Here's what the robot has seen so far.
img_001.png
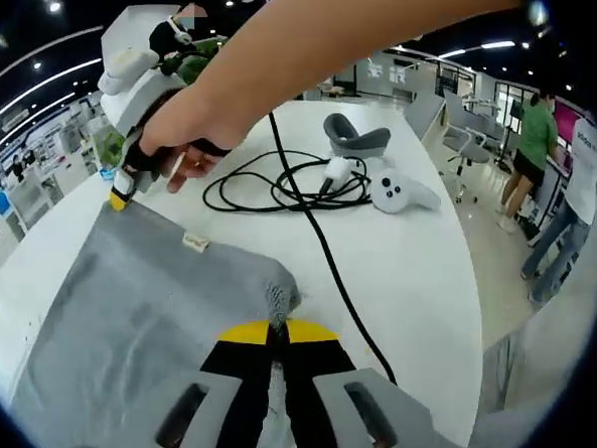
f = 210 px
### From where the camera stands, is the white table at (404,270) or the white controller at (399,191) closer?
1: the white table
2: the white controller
1

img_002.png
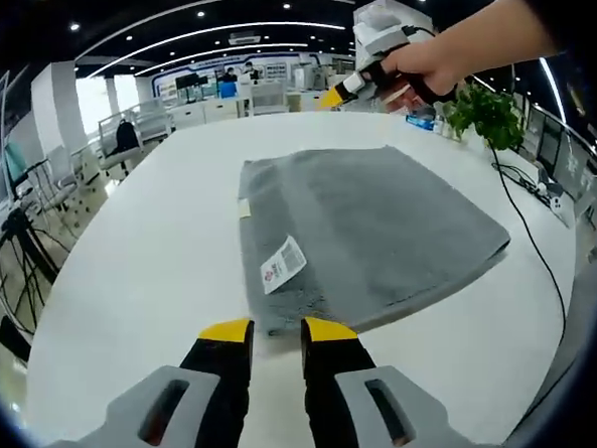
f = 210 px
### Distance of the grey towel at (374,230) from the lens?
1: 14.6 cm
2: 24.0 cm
2

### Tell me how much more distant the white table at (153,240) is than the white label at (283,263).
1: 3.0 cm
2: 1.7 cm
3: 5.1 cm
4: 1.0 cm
3

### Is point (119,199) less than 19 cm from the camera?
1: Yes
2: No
2

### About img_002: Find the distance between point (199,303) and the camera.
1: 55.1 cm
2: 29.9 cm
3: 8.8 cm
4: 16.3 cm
4

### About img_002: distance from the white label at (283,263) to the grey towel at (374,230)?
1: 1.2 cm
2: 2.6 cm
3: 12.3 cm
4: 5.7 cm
3

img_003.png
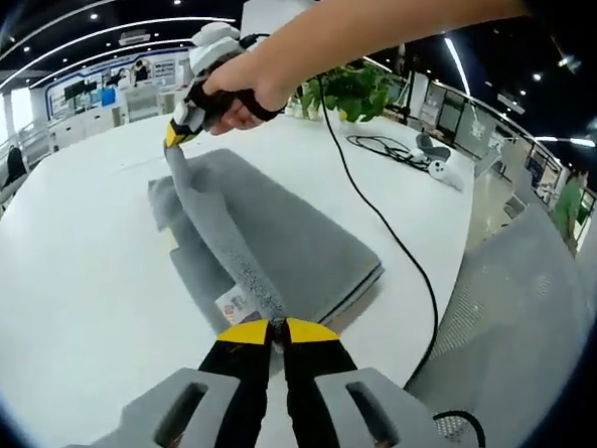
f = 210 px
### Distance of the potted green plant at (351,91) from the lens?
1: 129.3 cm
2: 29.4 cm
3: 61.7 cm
3

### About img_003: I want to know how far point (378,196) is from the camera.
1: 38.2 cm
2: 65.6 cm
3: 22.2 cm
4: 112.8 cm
1

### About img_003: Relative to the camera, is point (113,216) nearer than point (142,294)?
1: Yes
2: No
2

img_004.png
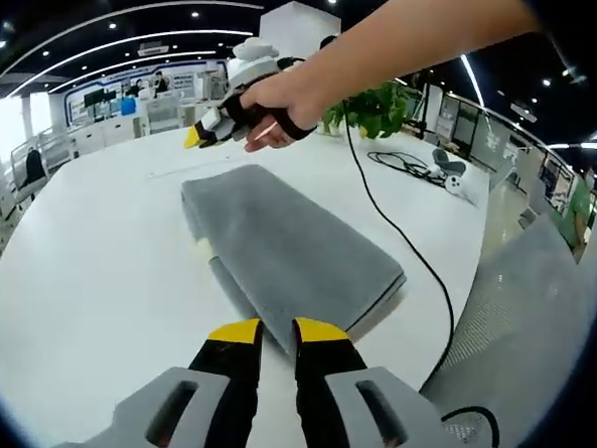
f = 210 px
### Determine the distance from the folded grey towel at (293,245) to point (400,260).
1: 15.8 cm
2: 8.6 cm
1

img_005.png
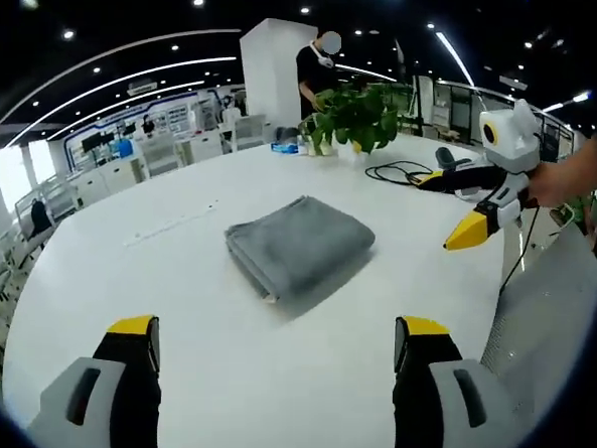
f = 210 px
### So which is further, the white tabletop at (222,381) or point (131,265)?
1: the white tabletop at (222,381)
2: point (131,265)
2

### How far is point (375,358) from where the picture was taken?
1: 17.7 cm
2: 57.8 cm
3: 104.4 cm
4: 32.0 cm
1

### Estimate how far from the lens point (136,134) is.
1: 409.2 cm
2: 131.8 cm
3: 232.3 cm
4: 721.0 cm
3

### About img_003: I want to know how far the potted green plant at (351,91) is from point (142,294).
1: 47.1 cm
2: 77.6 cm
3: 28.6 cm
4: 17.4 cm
2

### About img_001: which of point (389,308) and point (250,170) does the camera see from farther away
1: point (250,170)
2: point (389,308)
1

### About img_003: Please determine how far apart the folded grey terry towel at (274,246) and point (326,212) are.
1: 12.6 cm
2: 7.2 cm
1

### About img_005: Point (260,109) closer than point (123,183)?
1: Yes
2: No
2

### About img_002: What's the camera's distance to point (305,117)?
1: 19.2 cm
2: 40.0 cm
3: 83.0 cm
3

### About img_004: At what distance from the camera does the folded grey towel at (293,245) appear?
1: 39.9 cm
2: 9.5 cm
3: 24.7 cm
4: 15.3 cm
3

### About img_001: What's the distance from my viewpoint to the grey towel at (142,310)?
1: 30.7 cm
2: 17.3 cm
2

